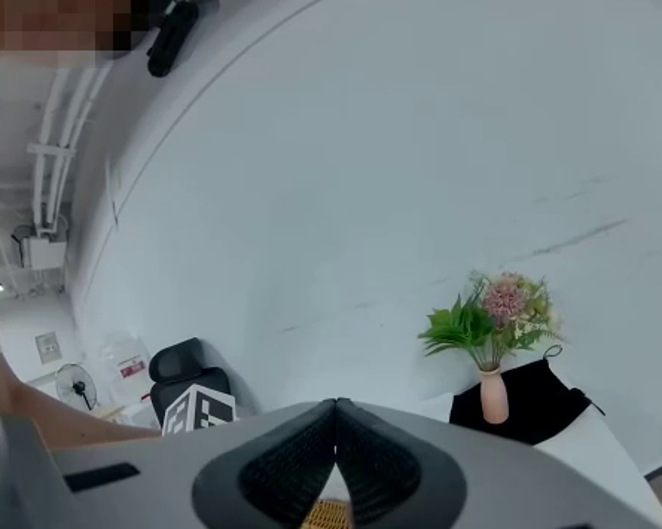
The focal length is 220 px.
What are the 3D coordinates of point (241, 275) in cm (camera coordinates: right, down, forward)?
(-30.6, 3.5, 74.5)

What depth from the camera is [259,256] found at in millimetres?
706

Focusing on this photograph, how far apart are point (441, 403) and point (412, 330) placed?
19.4cm

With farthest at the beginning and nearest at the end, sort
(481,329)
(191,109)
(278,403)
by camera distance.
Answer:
(191,109)
(278,403)
(481,329)

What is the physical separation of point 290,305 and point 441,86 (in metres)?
0.73

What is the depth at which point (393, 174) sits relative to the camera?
52.5cm

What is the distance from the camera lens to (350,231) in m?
0.58

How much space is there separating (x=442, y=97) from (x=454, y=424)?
762mm

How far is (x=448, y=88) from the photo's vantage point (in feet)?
1.47

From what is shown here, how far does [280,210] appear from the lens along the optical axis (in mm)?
662

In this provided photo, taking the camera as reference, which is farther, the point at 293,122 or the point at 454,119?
the point at 293,122

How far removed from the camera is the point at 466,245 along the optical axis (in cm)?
46.5

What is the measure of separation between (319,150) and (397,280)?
1.350ft

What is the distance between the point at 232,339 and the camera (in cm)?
79.2

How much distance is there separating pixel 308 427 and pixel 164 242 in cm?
118.2

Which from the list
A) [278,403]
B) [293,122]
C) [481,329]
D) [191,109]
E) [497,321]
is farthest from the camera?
[191,109]

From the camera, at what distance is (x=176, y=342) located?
97.8 cm

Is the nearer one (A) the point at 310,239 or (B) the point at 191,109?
(A) the point at 310,239

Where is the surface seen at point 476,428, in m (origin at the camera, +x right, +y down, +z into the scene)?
(0.306, 0.340, 0.345)

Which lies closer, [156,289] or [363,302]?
[363,302]

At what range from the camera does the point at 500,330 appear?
320mm

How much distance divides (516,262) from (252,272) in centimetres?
74.3

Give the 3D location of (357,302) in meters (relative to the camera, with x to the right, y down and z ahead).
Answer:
(0.071, 0.100, 0.583)
